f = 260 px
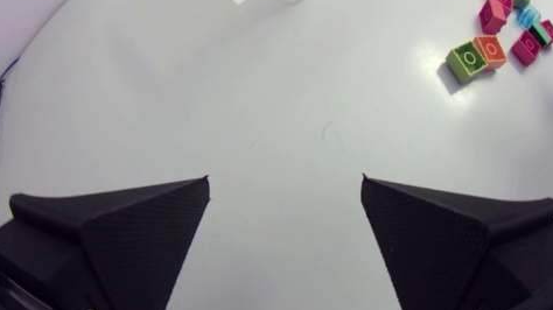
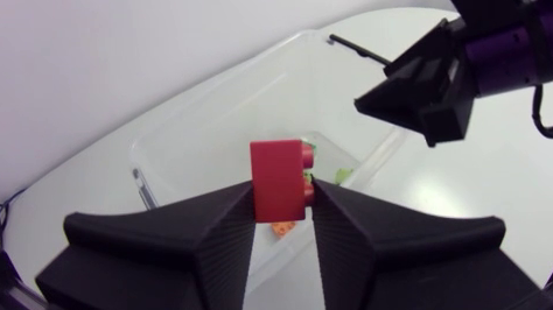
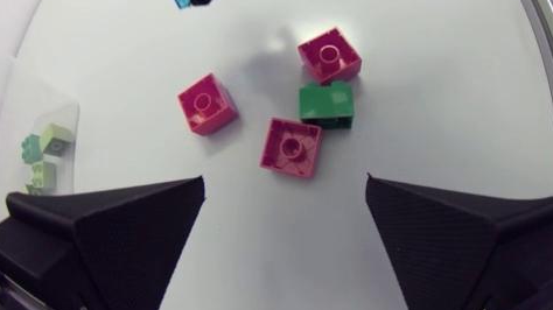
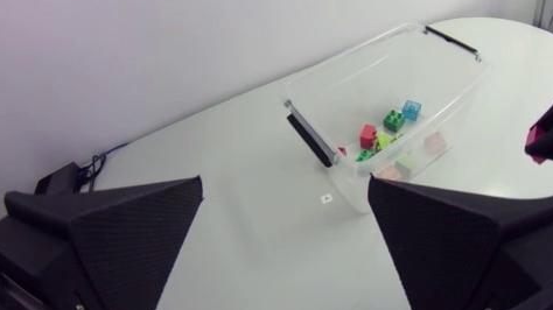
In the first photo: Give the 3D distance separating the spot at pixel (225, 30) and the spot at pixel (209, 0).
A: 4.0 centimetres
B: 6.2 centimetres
B: 6.2 centimetres
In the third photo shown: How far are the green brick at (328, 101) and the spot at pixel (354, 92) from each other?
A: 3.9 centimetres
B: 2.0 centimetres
A: 3.9 centimetres
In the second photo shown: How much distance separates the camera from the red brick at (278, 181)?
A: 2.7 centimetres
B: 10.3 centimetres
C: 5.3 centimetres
B: 10.3 centimetres
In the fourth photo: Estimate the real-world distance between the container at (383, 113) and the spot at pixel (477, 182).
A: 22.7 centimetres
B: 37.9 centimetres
A: 22.7 centimetres
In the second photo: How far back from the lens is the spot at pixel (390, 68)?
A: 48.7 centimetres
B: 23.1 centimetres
B: 23.1 centimetres
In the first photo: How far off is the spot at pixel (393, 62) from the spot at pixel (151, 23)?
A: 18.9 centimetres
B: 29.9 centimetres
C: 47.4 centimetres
B: 29.9 centimetres
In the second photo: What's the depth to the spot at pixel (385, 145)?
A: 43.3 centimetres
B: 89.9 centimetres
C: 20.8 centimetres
C: 20.8 centimetres
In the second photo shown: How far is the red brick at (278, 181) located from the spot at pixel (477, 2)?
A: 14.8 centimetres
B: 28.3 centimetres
A: 14.8 centimetres
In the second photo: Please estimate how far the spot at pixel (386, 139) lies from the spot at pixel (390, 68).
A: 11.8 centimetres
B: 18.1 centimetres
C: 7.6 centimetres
C: 7.6 centimetres
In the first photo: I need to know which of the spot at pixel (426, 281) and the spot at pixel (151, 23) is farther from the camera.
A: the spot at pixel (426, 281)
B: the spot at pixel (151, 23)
B: the spot at pixel (151, 23)
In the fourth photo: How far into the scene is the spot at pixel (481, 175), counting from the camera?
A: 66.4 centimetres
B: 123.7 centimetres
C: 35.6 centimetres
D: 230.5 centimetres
C: 35.6 centimetres
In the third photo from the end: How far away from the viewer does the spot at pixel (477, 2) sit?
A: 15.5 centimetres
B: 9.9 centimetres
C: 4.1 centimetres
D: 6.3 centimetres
B: 9.9 centimetres
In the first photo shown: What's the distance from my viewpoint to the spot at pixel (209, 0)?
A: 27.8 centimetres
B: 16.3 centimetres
A: 27.8 centimetres
